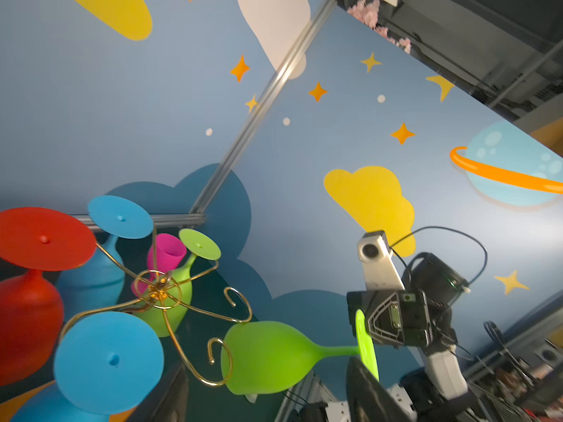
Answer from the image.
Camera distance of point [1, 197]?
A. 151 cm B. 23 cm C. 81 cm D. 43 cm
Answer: D.
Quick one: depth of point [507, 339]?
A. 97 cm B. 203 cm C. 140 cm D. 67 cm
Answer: D.
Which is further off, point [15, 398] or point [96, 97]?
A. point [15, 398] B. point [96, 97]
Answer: B.
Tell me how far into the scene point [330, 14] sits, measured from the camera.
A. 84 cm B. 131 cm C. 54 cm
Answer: A.
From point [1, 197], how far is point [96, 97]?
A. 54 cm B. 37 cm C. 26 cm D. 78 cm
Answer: C.
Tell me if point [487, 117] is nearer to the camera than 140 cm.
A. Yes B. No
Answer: A.
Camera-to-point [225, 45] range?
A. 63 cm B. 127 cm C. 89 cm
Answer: A.
